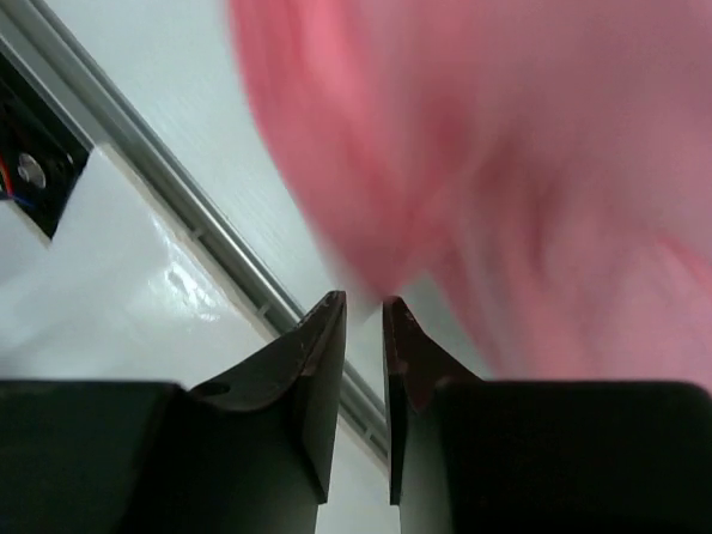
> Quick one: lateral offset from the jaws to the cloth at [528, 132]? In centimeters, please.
right 4.8 centimeters
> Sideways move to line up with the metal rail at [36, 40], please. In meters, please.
left 0.164 meters
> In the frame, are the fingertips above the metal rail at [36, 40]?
no
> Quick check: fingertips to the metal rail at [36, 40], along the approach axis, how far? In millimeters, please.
141 millimeters
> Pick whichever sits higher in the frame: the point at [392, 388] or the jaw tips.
the jaw tips
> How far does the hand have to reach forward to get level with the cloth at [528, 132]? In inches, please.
1.3 inches
